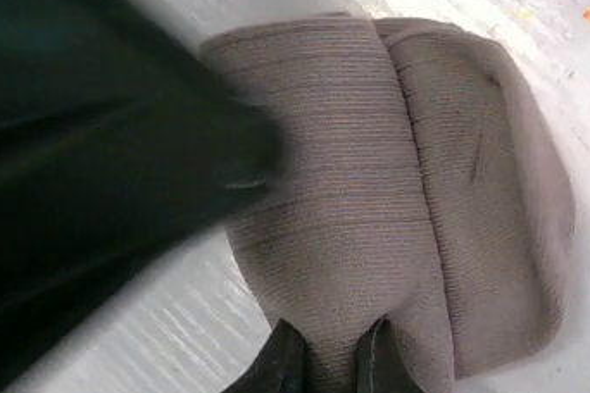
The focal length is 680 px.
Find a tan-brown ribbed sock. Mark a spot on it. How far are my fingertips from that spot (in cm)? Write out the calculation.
Where the fingertips would meet: at (338, 334), depth ≈ 14.9 cm
Tan-brown ribbed sock: at (420, 211), depth ≈ 14.4 cm
Ahead = object depth - fingertip depth = 14.4 - 14.9 = -0.5 cm
Right of the fingertips ≈ 1.7 cm
Down from the fingertips ≈ -2.7 cm
Distance = sqrt(ahead^2 + right^2 + down^2) = sqrt((-0.5)^2 + 1.7^2 + (-2.7)^2) = 3.2 cm
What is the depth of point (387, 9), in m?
0.161
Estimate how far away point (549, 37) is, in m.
0.153
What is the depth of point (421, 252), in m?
0.142
